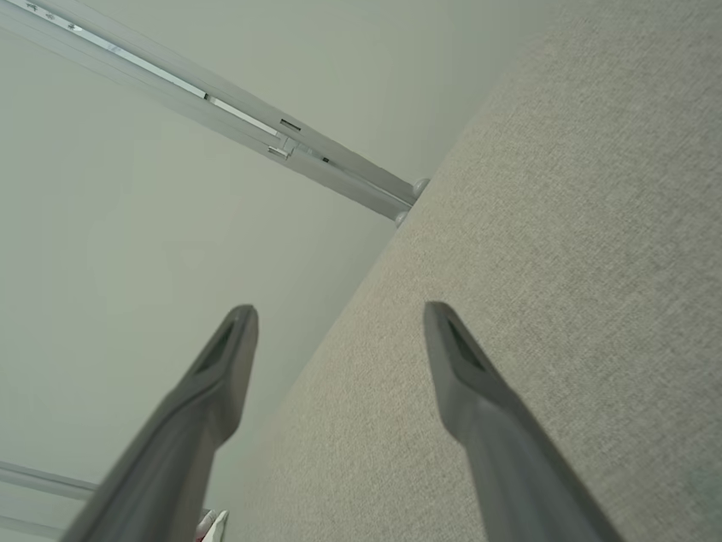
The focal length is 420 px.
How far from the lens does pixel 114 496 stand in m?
0.058

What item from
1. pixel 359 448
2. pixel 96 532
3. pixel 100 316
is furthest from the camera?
pixel 100 316

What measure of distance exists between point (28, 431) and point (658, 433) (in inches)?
40.17

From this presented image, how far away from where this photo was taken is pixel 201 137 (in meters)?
0.601

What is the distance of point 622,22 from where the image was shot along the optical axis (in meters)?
0.259

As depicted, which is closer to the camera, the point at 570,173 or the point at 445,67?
the point at 570,173

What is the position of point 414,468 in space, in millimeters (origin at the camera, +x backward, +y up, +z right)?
(-245, -115, 31)

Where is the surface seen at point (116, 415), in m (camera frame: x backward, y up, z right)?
(-0.796, -0.291, -0.489)

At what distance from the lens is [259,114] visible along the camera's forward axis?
58.7 cm

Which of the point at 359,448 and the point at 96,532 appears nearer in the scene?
the point at 96,532

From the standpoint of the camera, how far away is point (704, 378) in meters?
0.148

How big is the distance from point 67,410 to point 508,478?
95.0 centimetres

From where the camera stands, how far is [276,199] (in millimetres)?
662

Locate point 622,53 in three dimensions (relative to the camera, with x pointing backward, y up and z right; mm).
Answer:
(-248, 122, 147)

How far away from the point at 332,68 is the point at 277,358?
517mm

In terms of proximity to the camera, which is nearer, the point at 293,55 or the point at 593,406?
the point at 593,406

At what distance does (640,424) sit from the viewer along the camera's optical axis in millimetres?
158

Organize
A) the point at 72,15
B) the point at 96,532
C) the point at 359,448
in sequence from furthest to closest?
the point at 72,15 > the point at 359,448 > the point at 96,532

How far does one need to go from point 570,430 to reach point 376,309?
0.222 m

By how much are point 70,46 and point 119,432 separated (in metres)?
0.704

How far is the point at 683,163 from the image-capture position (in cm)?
18.7

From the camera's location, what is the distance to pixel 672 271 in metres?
0.172

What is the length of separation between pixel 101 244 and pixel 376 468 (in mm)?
590
